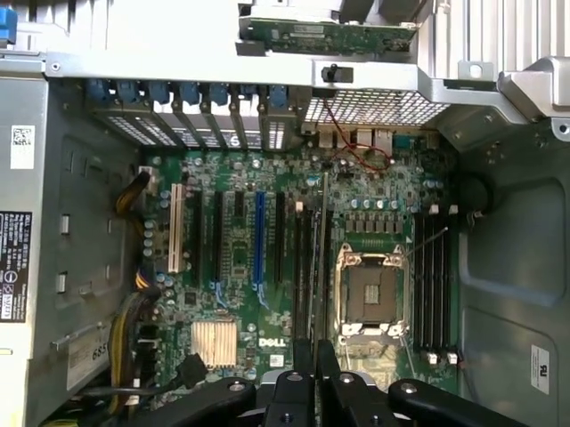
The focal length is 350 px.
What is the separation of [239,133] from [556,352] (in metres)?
0.287

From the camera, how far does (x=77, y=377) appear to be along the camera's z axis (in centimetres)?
25.2

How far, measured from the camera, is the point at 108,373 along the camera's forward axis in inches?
11.83

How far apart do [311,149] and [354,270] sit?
0.433ft

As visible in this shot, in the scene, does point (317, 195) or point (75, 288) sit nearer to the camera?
point (75, 288)

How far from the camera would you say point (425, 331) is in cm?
35.8

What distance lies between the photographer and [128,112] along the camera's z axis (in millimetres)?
250

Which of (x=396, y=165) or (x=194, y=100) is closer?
(x=194, y=100)

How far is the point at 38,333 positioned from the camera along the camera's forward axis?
0.204 m

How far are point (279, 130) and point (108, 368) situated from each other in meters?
0.252

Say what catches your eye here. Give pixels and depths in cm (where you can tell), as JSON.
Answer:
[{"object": "ram", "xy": [318, 258]}, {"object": "processor socket", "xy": [367, 294], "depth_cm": 35.8}]

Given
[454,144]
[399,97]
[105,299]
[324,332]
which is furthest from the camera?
[324,332]

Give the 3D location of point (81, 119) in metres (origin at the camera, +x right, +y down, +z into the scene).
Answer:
(-0.141, -0.068, 0.242)

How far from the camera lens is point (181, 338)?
0.348 meters

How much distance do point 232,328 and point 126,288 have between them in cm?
10.8

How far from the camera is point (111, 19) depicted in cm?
37.9

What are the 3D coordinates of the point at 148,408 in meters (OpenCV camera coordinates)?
(-0.131, 0.185, 0.335)

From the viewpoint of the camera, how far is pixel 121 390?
263 millimetres
